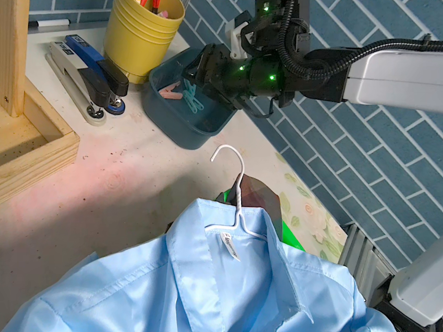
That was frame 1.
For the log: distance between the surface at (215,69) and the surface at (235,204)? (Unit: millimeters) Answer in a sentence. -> The distance separating the surface at (215,69) and the surface at (235,204) is roughly 214 mm.
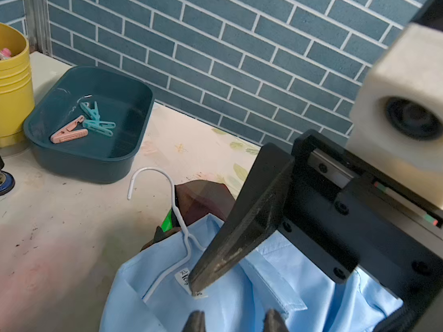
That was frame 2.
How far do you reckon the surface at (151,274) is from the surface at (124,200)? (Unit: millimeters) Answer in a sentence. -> The distance separating the surface at (151,274) and the surface at (124,200) is roughly 230 mm.
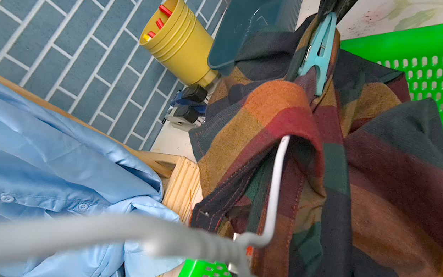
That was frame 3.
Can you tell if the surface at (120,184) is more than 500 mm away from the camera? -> no
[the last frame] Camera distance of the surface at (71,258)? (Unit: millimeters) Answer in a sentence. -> Judging by eye, the surface at (71,258) is 355 mm from the camera.
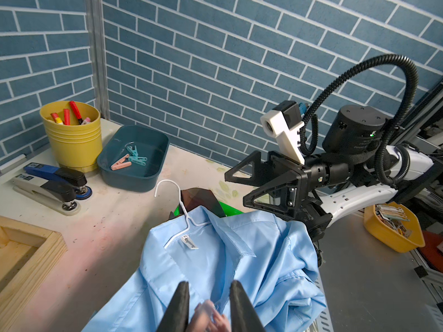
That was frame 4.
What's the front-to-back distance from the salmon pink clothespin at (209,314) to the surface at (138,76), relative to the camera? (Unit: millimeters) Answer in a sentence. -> Behind the salmon pink clothespin at (209,314), at a greater camera distance, sits the surface at (138,76), by 603 mm.
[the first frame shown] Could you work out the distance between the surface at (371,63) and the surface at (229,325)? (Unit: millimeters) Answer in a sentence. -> The direct distance between the surface at (371,63) and the surface at (229,325) works out to 314 mm.
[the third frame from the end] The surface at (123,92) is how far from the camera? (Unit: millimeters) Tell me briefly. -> The scene depth at the surface at (123,92) is 600 mm.
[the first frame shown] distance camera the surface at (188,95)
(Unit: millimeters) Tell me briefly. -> The scene depth at the surface at (188,95) is 612 mm.
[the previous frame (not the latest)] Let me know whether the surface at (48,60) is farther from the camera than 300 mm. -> yes
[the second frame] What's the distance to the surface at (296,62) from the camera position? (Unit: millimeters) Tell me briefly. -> The scene depth at the surface at (296,62) is 610 mm.
